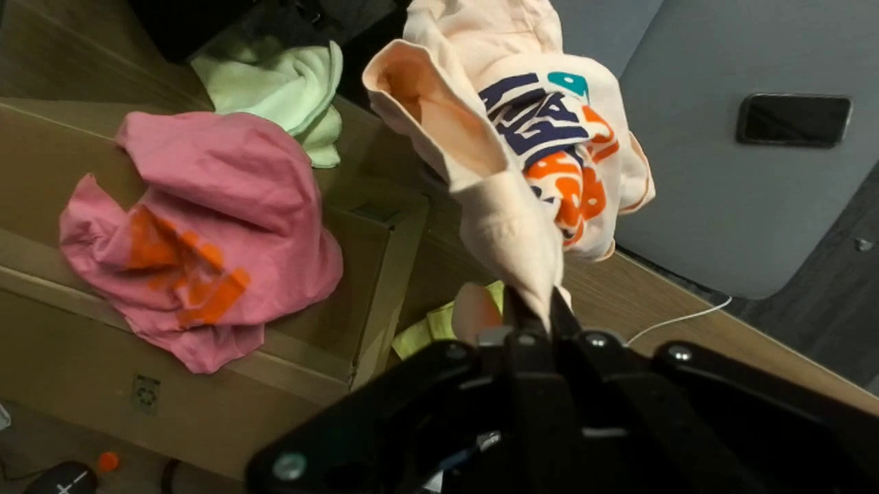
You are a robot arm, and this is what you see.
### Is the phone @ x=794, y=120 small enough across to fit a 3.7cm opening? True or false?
false

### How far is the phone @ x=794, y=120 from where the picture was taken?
79.1cm

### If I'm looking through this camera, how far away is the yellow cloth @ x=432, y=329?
78.6cm

